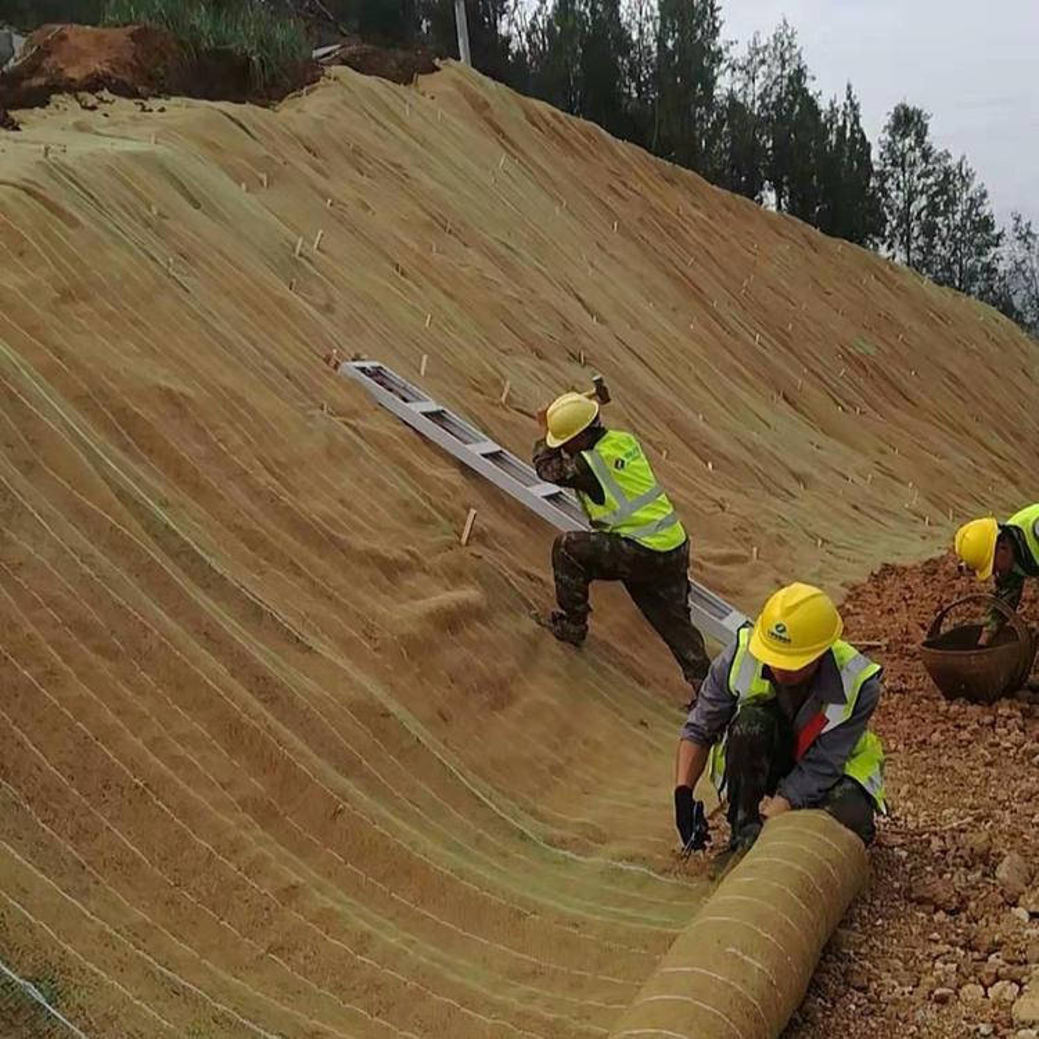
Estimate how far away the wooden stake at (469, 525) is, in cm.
694.1
